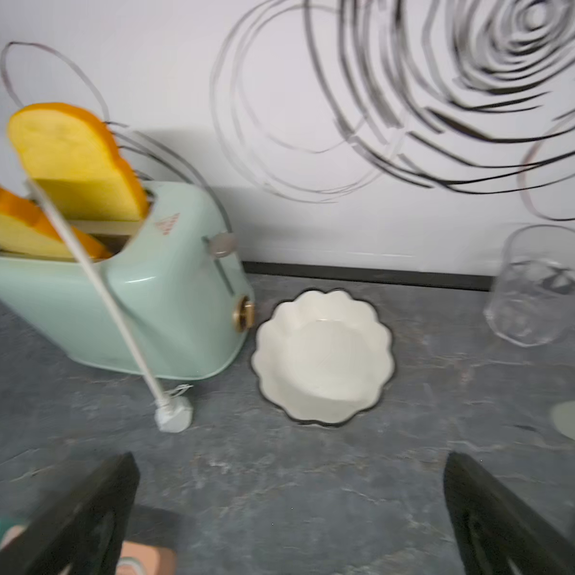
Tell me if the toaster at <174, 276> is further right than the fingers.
no
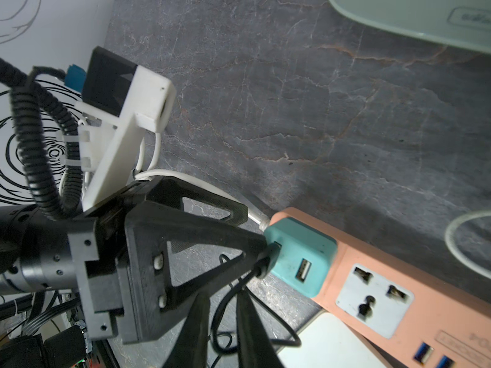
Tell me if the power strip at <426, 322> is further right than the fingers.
yes
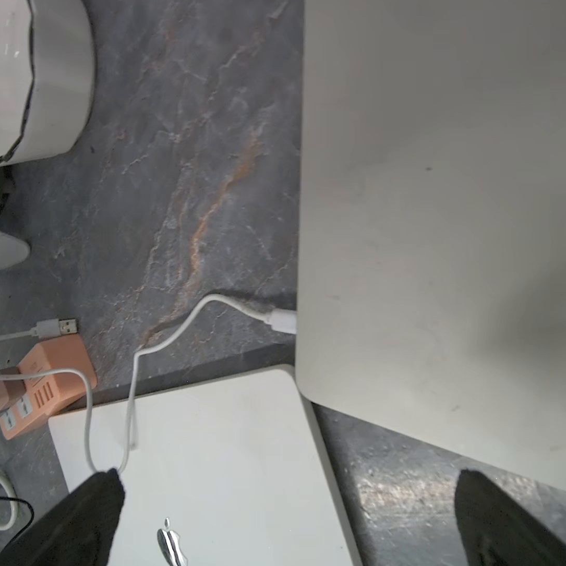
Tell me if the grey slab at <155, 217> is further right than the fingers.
no
